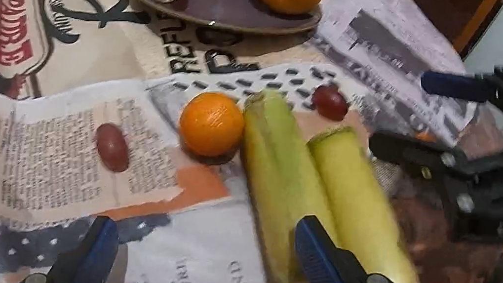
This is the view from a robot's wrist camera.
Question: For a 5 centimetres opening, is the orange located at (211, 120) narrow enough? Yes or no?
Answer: yes

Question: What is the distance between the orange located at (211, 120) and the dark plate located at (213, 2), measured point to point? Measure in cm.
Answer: ~16.4 centimetres

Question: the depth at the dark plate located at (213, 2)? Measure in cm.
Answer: ~26.9 centimetres

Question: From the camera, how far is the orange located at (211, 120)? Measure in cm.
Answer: ~15.8 centimetres

